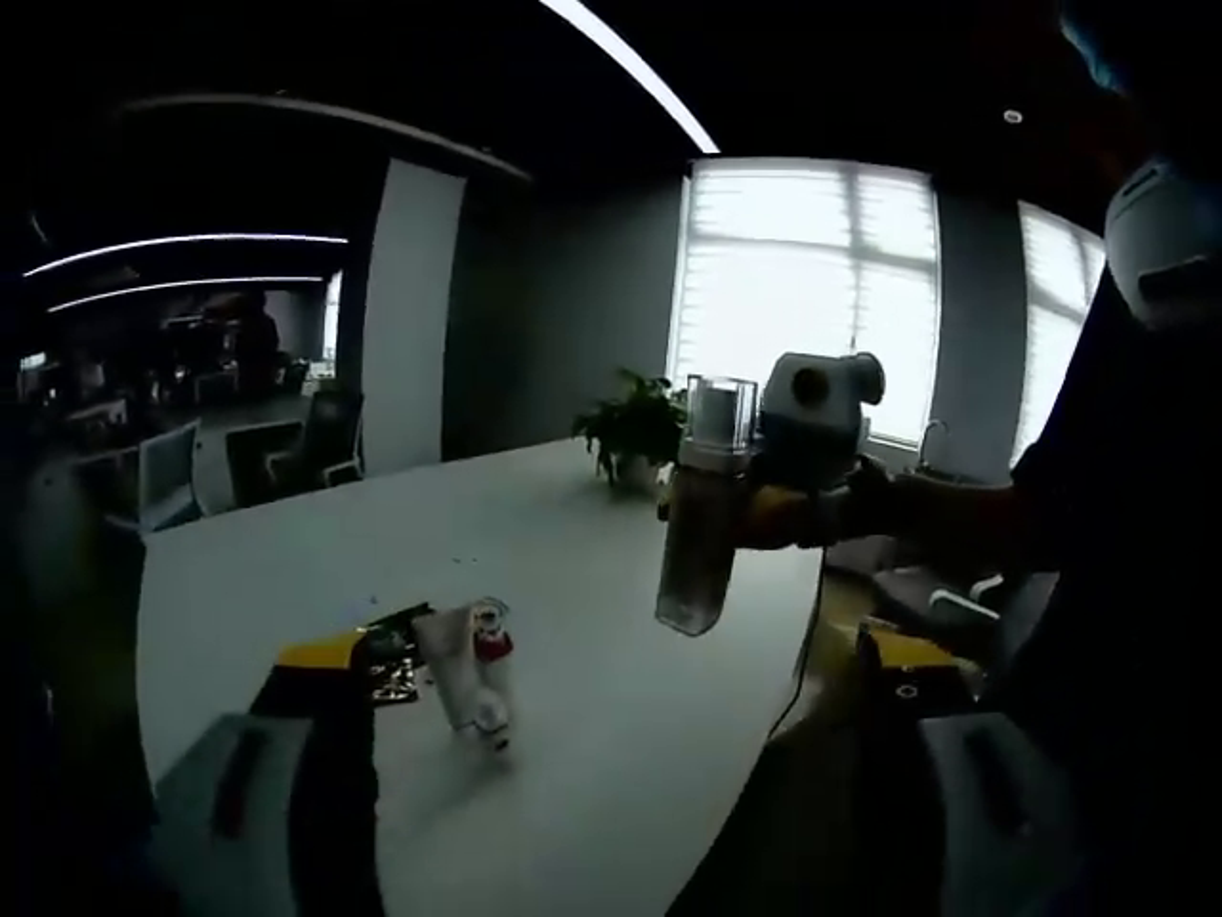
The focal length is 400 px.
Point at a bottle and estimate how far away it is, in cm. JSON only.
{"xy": [715, 449], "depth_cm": 16.9}
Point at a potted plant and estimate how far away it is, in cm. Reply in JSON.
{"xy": [634, 428], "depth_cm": 115.3}
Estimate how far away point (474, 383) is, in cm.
363.4
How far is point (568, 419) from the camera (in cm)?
317.4
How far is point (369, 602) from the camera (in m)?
0.54
